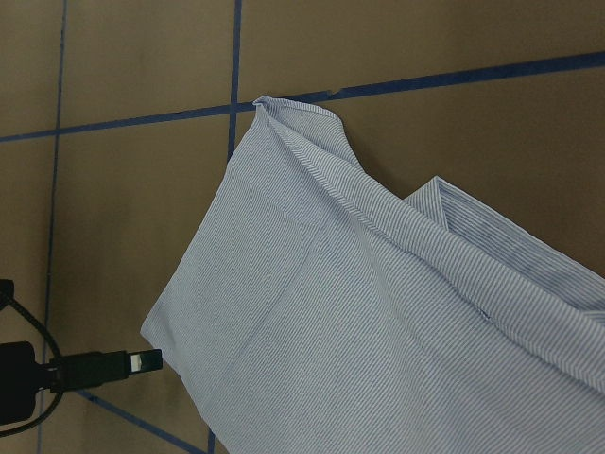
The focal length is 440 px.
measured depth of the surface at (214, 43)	50 centimeters.
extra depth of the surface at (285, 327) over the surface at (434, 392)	7 centimeters.
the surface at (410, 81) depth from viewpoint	37 centimeters.
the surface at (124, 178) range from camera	60 centimeters.
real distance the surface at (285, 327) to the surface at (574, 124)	29 centimeters.
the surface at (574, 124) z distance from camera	30 centimeters.
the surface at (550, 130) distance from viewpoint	31 centimeters.
